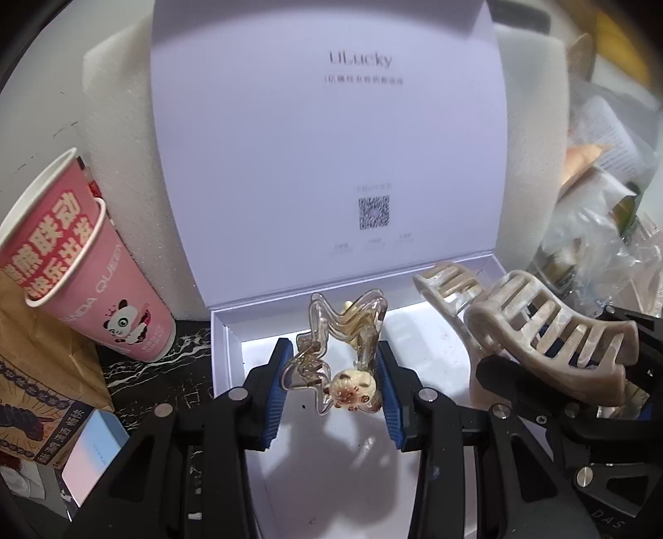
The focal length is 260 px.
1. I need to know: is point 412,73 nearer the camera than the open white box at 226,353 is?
Yes
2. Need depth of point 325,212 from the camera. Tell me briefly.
About 13.7 cm from the camera.
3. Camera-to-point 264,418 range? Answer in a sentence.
That's 7.1 cm.
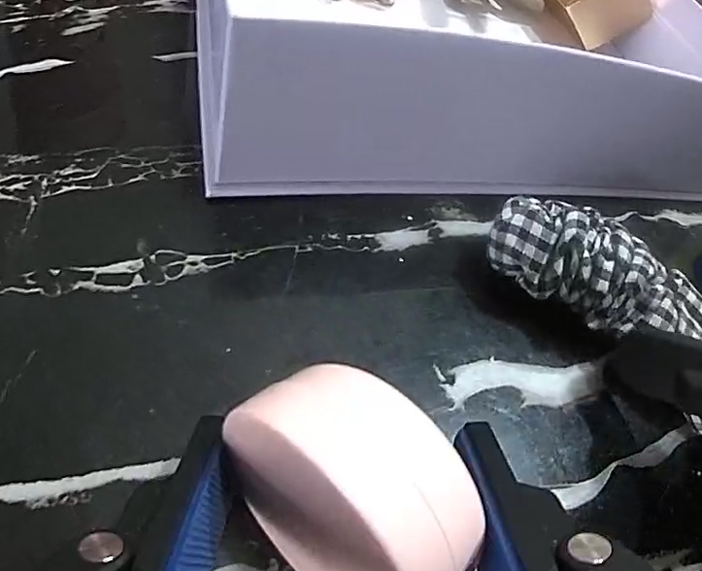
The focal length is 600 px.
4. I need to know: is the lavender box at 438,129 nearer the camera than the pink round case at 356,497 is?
No
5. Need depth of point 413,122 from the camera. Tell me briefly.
About 16.4 cm from the camera.
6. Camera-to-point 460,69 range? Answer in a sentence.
That's 15.1 cm.
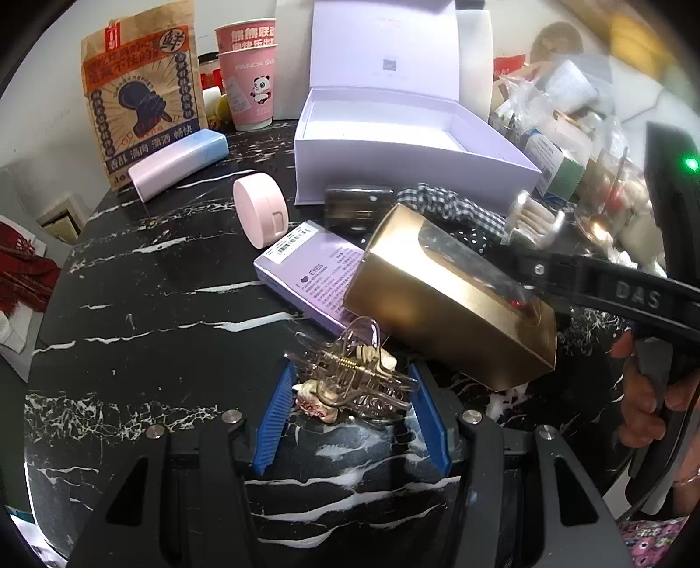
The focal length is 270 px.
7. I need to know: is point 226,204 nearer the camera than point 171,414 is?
No
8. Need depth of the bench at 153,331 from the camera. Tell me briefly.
About 13.9 cm from the camera.
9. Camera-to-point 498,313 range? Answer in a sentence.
That's 9.7 cm.
